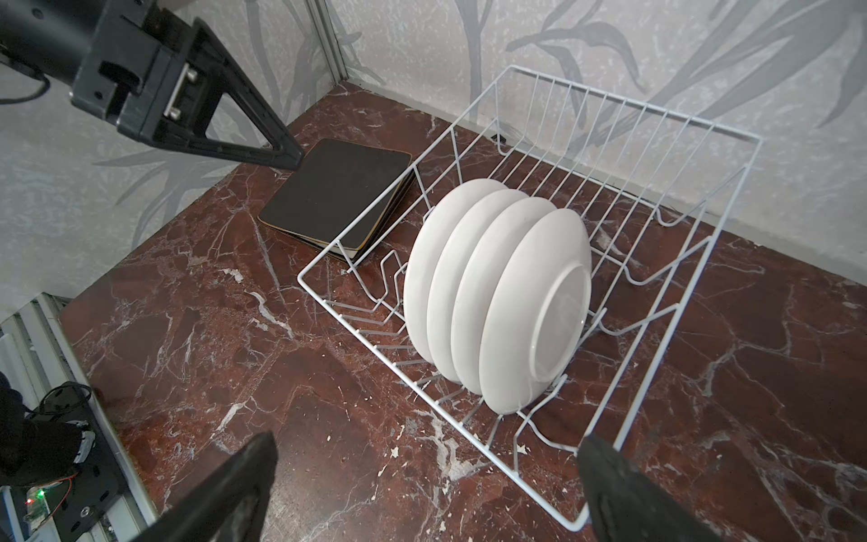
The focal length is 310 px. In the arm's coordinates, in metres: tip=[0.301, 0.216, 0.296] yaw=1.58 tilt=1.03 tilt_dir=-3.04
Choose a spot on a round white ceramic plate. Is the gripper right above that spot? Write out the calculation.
Round white ceramic plate: at (510, 226)
Where the gripper would land: (456, 466)
Offset right in the picture ≈ 0.063 m
Offset up in the picture ≈ 0.161 m
Picture right, in the arm's axes = (cos(yaw), sin(yaw)) = (cos(1.58), sin(1.58)) = (-0.009, 1.000)
Picture up, in the arm's axes = (-sin(yaw), cos(yaw)) = (-1.000, -0.009)
Move = offset right × picture right + offset up × picture up = 0.063 × (-0.009, 1.000) + 0.161 × (-1.000, -0.009) = (-0.162, 0.062) m
Target = tip + move = (0.301, 0.216) + (-0.162, 0.062) = (0.139, 0.278) m
Distance to move = √((-0.162)² + 0.062²) = 0.173 m
Lined up (within 0.02 m)? 0.173 ≥ 0.02, so no
